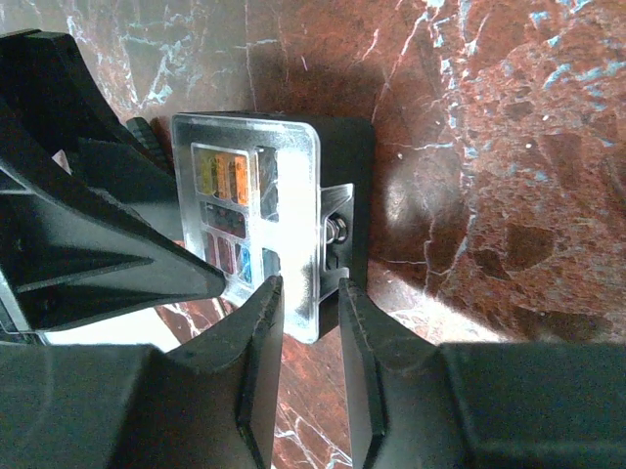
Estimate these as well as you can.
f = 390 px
Question: How far away does the surface at (176, 195) sit from the point where this was shot? Answer in a sentence.
Answer: The estimated depth of the surface at (176, 195) from the camera is 199 millimeters.

Question: How far into the scene is the surface at (206, 221), counting from the camera? Answer in a sentence.
Answer: As far as I can tell, the surface at (206, 221) is 172 millimeters from the camera.

Question: What's the depth of the surface at (514, 117) in this frame? Answer in a sentence.
Answer: The surface at (514, 117) appears at a camera distance of 112 millimeters.

